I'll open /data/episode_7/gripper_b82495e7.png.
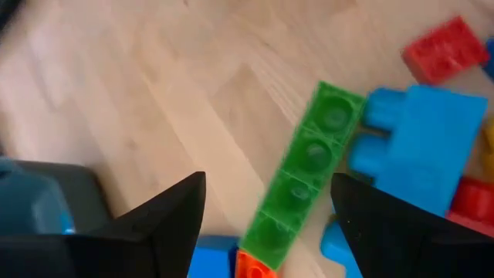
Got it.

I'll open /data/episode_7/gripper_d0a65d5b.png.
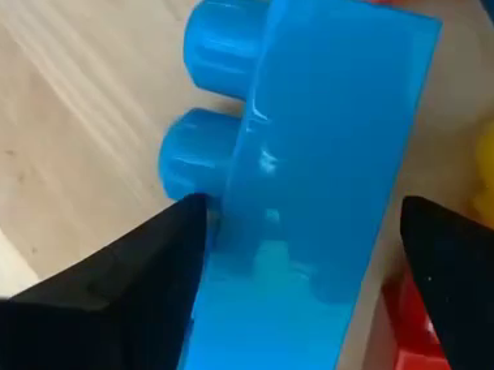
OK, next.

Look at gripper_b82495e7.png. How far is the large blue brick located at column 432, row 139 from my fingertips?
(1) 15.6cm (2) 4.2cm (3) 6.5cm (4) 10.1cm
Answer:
(4)
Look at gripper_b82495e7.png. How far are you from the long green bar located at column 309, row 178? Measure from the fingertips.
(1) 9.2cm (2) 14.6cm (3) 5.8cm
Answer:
(3)
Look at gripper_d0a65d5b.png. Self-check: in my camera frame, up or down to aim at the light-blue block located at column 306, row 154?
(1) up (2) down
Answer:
(1)
